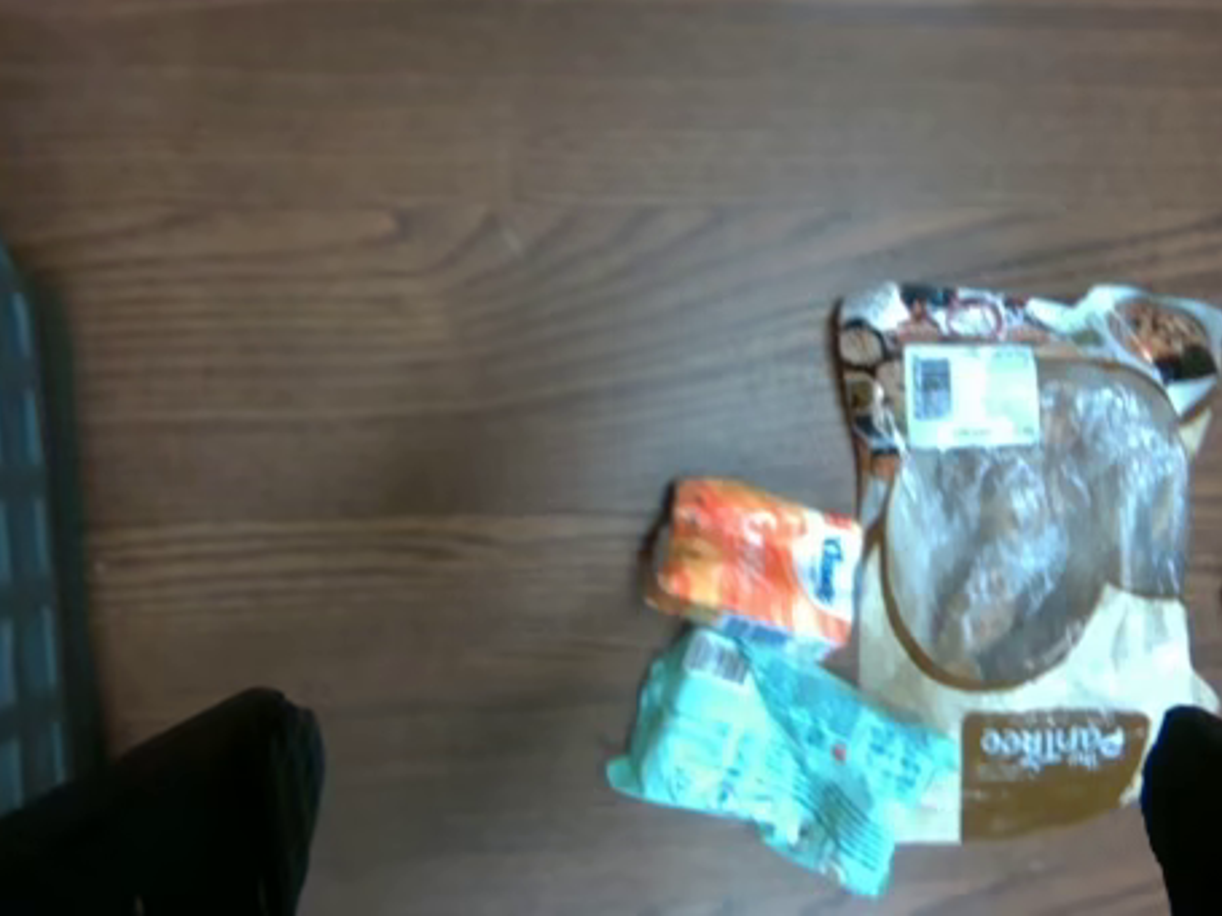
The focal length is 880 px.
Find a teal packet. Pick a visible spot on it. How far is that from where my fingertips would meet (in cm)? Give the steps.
Where the fingertips would meet: pixel (717, 742), depth ≈ 9.5 cm
Teal packet: pixel (761, 745), depth ≈ 33.8 cm
Forward = object depth − fingertip depth = 33.8 − 9.5 = 24.3 cm
Right of the fingertips ≈ 1.4 cm
Down from the fingertips ≈ 8.7 cm
Total distance = √(forward² + right² + down²) = √(24.3² + 1.4² + 8.7²) = 25.8 cm
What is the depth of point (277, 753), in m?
0.091
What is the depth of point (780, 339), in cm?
36.4
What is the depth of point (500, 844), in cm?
34.4
